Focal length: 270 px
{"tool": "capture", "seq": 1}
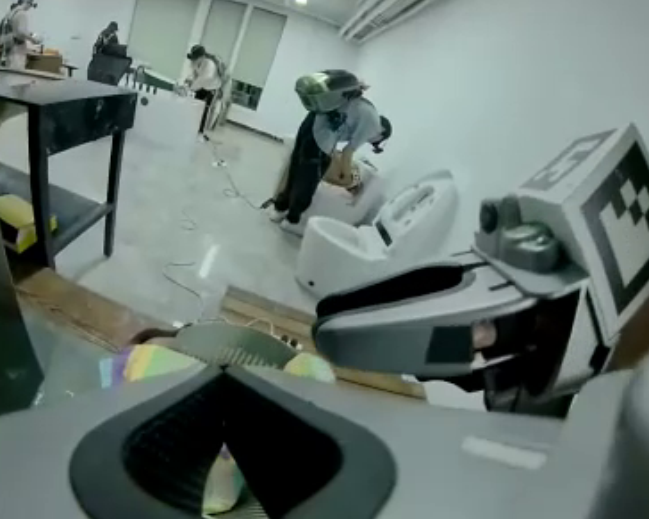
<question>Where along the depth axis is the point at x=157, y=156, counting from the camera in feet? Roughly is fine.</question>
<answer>7</answer>
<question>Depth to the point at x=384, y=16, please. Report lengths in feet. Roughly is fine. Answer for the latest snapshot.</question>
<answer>10</answer>
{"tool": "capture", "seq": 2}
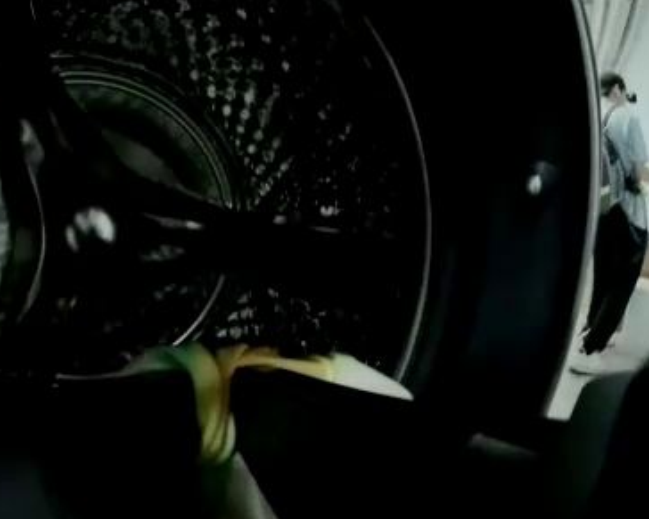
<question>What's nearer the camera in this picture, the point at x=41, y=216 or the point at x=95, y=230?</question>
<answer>point at x=41, y=216</answer>
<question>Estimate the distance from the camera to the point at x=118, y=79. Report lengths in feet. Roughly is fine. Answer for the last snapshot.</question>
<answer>1</answer>
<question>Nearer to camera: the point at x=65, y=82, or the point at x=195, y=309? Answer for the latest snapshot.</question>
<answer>point at x=65, y=82</answer>
